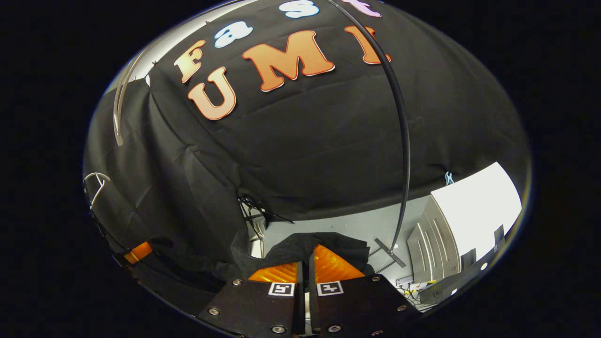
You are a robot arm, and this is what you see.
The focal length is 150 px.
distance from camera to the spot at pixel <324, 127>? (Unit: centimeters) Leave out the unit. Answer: 75.4
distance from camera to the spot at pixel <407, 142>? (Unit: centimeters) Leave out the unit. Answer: 26.5
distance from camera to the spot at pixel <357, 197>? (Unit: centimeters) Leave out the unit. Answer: 104.5
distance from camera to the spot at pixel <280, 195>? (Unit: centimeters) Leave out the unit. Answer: 112.2
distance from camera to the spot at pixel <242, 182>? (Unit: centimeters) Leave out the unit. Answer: 108.4
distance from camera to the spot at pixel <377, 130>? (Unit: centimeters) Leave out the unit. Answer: 71.3
